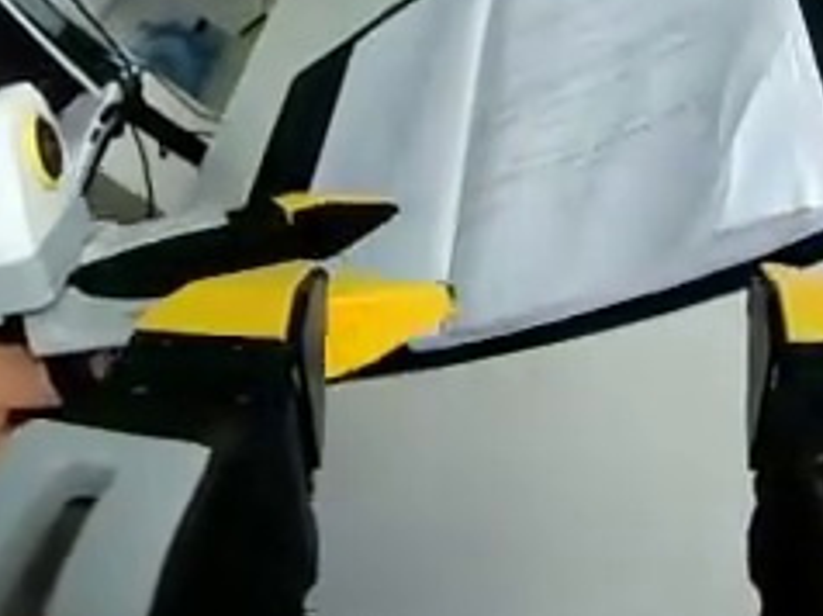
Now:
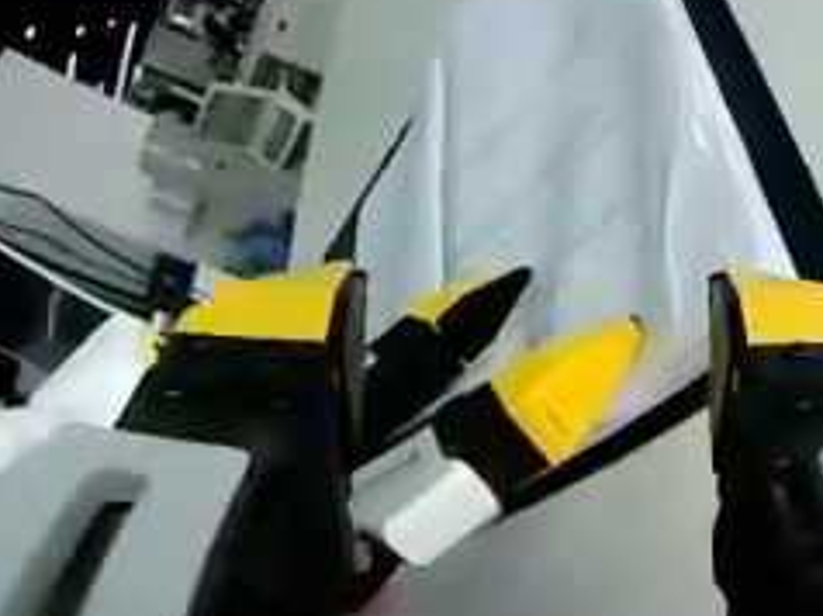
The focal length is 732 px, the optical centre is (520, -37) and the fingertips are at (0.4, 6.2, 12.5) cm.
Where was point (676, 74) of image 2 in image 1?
[773, 13]
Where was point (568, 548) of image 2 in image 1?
[580, 389]
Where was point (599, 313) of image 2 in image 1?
[650, 189]
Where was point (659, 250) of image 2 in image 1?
[725, 146]
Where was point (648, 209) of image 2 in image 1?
[719, 111]
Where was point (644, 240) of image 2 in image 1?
[710, 135]
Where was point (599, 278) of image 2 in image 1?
[656, 159]
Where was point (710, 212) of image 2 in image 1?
[785, 129]
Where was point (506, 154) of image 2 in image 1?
[569, 33]
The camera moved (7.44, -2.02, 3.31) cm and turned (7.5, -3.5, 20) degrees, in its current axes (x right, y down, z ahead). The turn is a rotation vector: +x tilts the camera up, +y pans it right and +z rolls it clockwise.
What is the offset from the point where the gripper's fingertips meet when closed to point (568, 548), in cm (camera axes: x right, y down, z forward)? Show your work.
In image 1: (580, 389)
Lens distortion: too large to triangulate
Estimated depth ≈ 18.2 cm
Right of the camera ≈ 1.6 cm
Down from the camera ≈ 19.1 cm
Offset = (right, down, depth) - fingertips = (1.6, 19.1, 18.2) - (0.4, 6.2, 12.5) = (1.2, 12.9, 5.7) cm
Is that point where the fingertips would close? no
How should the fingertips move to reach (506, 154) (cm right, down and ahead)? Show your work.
In image 1: (569, 33)
Lens distortion: small
Without the rotation = (569, 33) rotated by (-7.5, 3.5, -20) degrees = (653, 101)
Shift in x = 653 - 506 = 147 px
Pixels from centre = 653 - 520 = 133 px
Depth = (focal length * move right - pixels from centre * move ahead) / shift = (732 * 7.44 - 133 * 3.31) / 147 = (5446.08 - 440.23) / 147 = 5005.85 / 147 = 34.1 cm
Right of the camera ≈ -0.7 cm
Down from the camera ≈ 9.1 cm
Offset = (right, down, depth) - fingertips = (-0.7, 9.1, 34.1) - (0.4, 6.2, 12.5) = (-1.1, 2.9, 21.6) cm
Is that point where the fingertips would close? no
